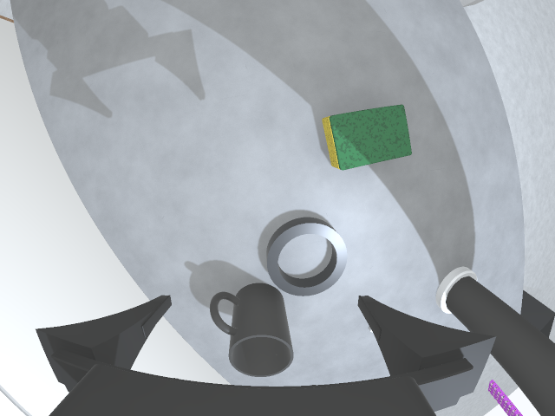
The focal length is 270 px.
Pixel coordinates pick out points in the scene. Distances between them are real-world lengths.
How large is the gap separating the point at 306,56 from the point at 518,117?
1.733 meters

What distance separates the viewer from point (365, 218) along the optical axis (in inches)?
13.59

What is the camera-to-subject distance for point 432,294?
0.394 m

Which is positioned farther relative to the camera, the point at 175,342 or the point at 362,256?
the point at 175,342

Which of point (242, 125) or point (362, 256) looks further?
point (362, 256)

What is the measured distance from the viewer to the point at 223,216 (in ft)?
1.078

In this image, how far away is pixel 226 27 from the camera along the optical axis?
268 mm

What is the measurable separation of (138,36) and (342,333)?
1.737 ft

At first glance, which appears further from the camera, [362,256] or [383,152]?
[362,256]

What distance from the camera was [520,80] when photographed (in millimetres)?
1049

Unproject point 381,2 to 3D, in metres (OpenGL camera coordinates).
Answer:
(0.143, 0.283, -0.268)

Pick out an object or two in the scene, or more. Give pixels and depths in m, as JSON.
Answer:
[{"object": "mug", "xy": [252, 321], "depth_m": 0.275}, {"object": "sponge", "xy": [367, 136], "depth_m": 0.278}]

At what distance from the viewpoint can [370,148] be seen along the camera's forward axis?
28.1 cm

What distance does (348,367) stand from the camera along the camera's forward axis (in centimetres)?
42.2

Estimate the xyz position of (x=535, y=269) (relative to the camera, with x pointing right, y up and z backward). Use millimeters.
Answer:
(2204, -530, -1462)

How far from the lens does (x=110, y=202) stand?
31.1cm

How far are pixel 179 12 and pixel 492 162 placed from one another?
0.522 meters

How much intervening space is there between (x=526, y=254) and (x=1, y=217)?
273.8 centimetres
